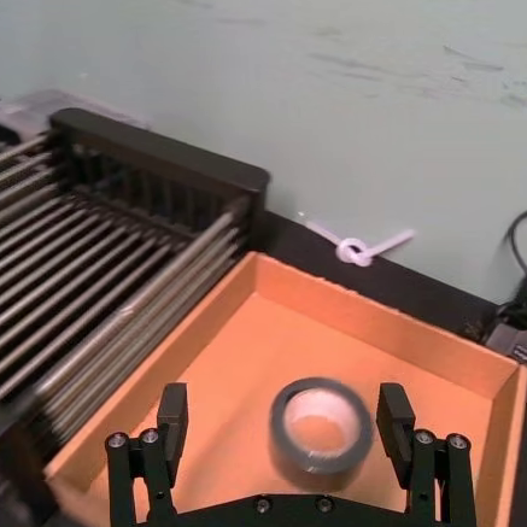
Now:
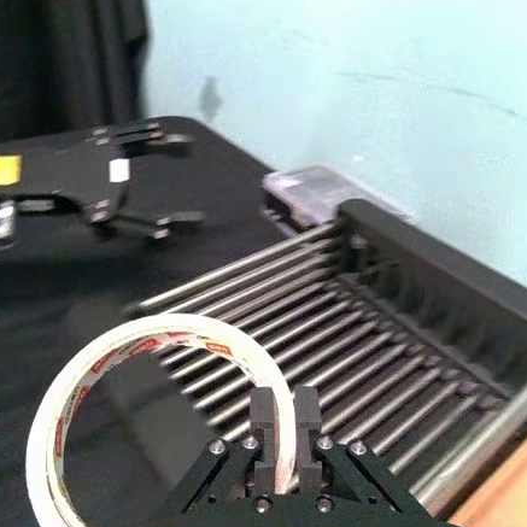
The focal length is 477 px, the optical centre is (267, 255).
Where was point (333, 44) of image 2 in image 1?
out of view
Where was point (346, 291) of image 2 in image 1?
[83, 200]
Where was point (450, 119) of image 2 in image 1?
[142, 18]
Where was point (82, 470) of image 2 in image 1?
out of view
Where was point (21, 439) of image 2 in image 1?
out of view
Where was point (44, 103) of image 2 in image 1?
out of view
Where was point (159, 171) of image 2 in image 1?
out of view
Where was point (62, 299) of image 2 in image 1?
out of view
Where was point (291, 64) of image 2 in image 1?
out of view
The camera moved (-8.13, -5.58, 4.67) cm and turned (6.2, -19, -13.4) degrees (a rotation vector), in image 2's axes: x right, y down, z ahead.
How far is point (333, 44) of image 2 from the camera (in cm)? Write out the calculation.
In image 1: out of view, so can't triangulate
Depth by eye ≈ 52.7 cm
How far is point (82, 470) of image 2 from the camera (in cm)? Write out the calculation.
In image 1: out of view, so can't triangulate
Depth by eye ≈ 29.7 cm
